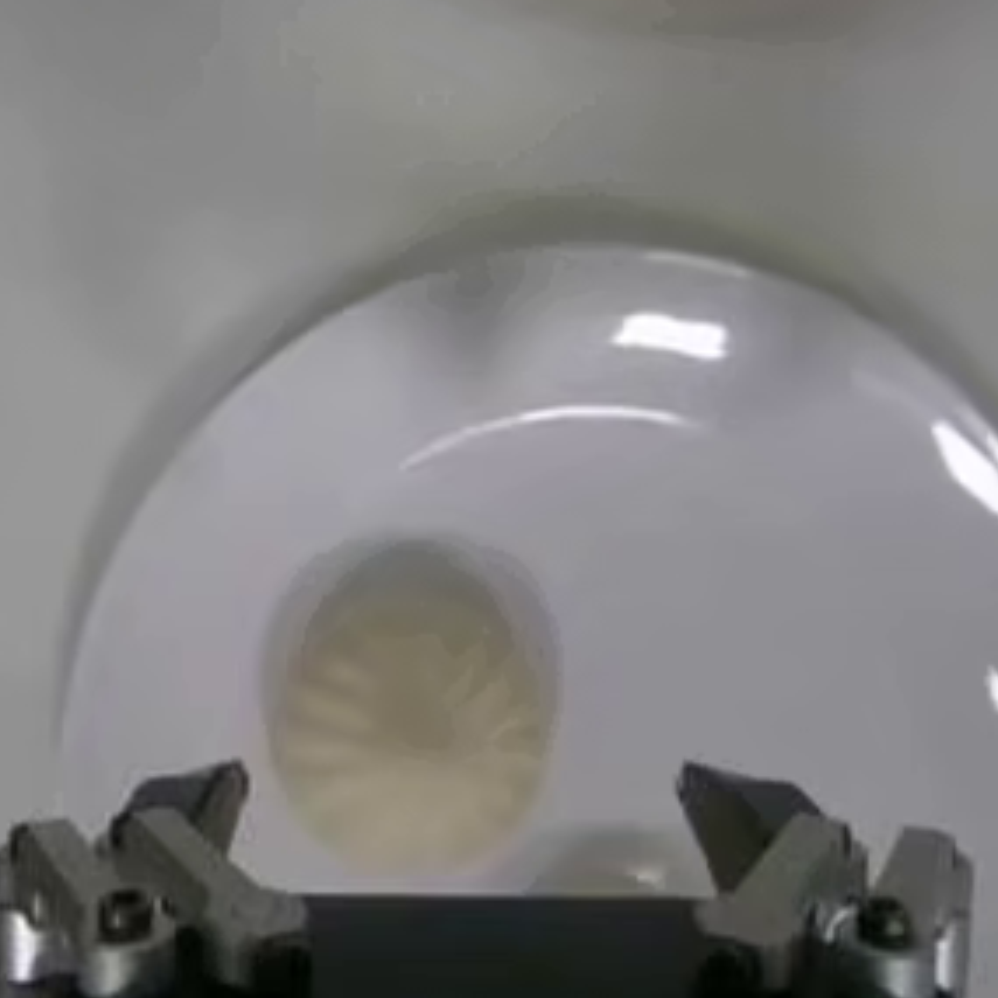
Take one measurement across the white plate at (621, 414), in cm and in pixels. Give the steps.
Real size ≈ 18.4 cm
Edge pixels: (568, 869), (768, 279)
Size in pixels = √((768 − 568)² + (869 − 279)²) = 623 px
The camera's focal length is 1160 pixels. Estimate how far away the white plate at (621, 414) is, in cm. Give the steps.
Distance = focal length × real size ÷ size in pixels = 1160 × 18.4 ÷ 623 = 34.3 cm
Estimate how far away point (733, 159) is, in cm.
36.1
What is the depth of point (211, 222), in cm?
35.1
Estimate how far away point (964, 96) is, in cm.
36.6
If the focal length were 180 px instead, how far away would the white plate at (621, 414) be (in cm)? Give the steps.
Distance = focal length × real size ÷ size in pixels = 180 × 18.4 ÷ 623 = 5.3 cm
